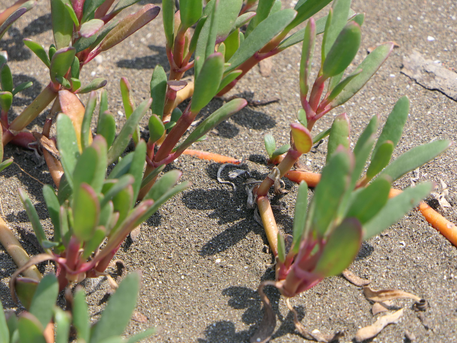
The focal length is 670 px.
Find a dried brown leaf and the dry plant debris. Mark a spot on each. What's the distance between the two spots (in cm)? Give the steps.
Dried brown leaf: pixel (387, 294), depth ≈ 28.5 cm
Dry plant debris: pixel (377, 326), depth ≈ 27.7 cm
Difference in the image plane ≈ 1.3 cm
Depth difference = 28.5 - 27.7 = 0.8 cm
Distance = √(difference in the image plane² + depth difference²) = √(1.3² + 0.8²) = 1.5 cm
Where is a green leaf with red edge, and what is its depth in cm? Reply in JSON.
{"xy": [331, 191], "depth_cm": 22.3}
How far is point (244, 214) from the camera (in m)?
0.33
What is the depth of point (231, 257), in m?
0.31
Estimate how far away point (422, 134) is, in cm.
37.8
